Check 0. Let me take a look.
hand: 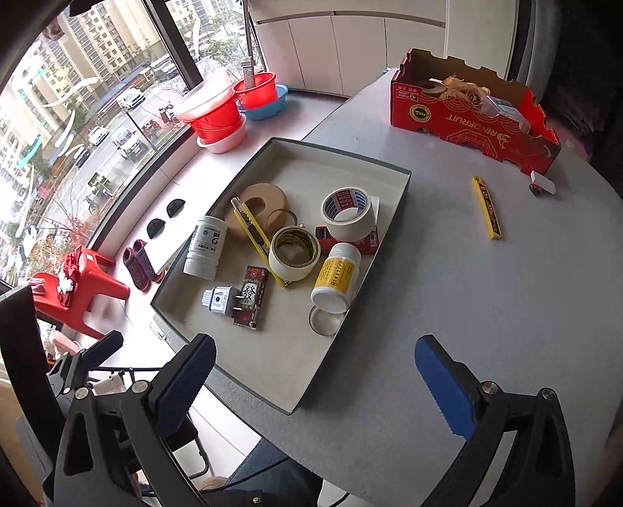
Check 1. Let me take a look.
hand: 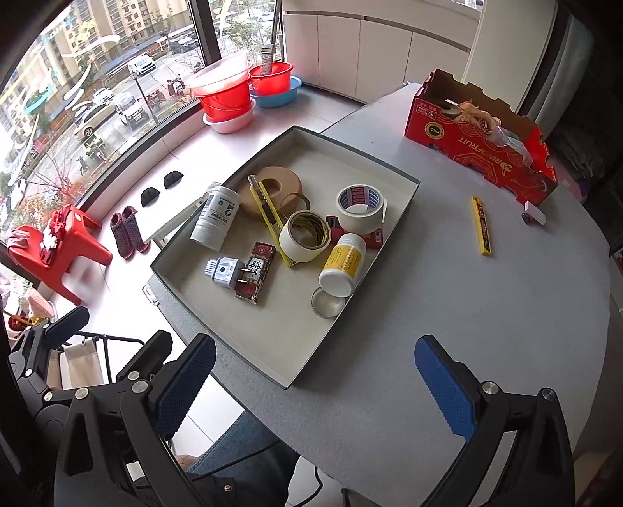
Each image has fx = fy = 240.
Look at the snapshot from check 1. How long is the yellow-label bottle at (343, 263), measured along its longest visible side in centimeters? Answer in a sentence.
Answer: That's around 6.7 cm.
